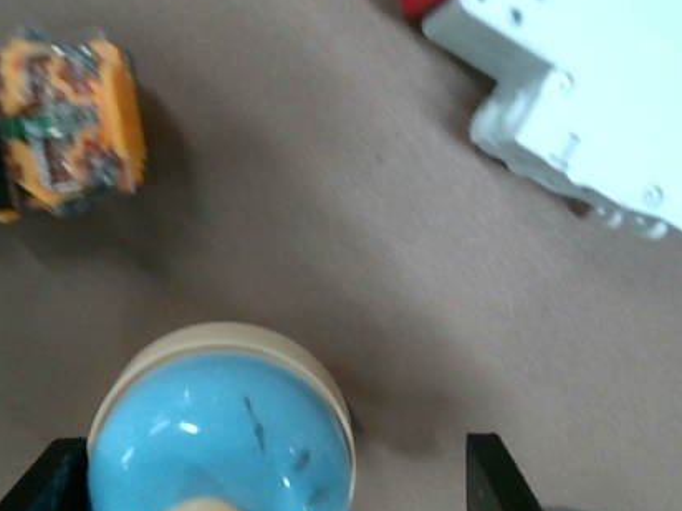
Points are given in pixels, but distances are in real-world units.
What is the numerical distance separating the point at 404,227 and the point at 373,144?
0.022m

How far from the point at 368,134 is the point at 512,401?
0.256ft

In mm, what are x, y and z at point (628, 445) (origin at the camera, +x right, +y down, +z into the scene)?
(76, 50, 174)

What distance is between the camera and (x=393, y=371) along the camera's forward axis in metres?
0.165

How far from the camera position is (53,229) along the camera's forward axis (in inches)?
5.98

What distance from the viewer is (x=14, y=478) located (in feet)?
0.534

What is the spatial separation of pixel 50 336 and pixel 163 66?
7.2 cm

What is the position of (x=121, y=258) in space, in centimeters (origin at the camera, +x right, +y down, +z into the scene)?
(-5.3, 0.1, 15.5)

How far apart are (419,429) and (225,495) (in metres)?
0.060

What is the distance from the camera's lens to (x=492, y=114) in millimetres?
139

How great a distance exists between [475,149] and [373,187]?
2.7 cm

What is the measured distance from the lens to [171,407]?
0.431 feet

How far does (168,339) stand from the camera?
15.6 cm

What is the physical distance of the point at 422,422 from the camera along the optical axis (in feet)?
0.553

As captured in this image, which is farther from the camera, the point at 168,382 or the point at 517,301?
the point at 517,301

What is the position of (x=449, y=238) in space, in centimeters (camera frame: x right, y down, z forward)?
(2.7, -0.4, 16.0)

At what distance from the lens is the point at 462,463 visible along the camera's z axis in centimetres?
17.2

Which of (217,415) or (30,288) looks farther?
(30,288)

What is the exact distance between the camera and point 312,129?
0.152 meters

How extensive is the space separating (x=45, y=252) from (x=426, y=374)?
3.90 inches

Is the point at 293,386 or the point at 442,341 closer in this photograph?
the point at 293,386
